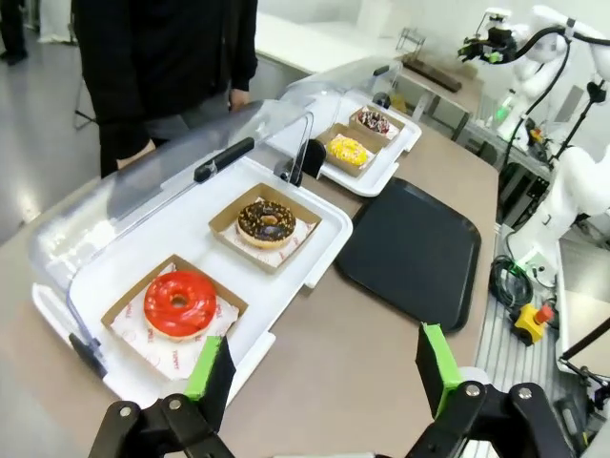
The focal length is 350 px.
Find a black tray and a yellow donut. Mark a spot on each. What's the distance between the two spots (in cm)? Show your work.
Black tray: at (412, 250), depth ≈ 63.8 cm
Yellow donut: at (344, 148), depth ≈ 75.3 cm
Gap across the image ≈ 25.1 cm
Depth gap = 75.3 - 63.8 = 11.5 cm
Distance = √(gap across the image² + depth gap²) = √(25.1² + 11.5²) = 27.6 cm
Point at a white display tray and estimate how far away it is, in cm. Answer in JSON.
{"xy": [176, 229], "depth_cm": 52.4}
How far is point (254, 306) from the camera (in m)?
0.469
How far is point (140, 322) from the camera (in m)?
0.404
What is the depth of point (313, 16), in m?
2.193
